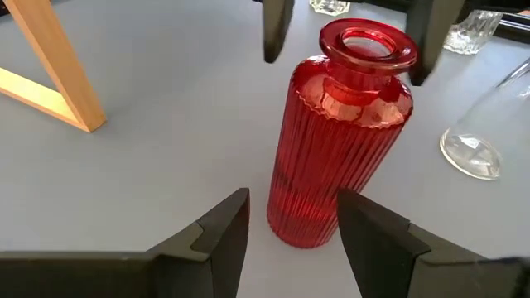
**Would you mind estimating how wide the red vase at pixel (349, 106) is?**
47 mm

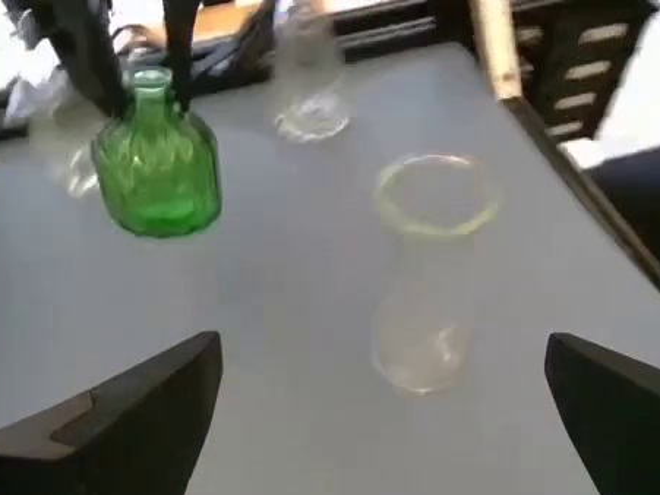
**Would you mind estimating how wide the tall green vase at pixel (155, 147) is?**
61 mm

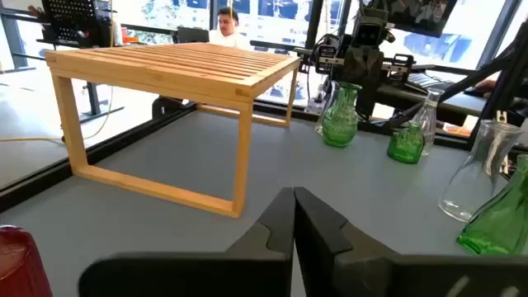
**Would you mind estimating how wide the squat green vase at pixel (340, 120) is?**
68 mm

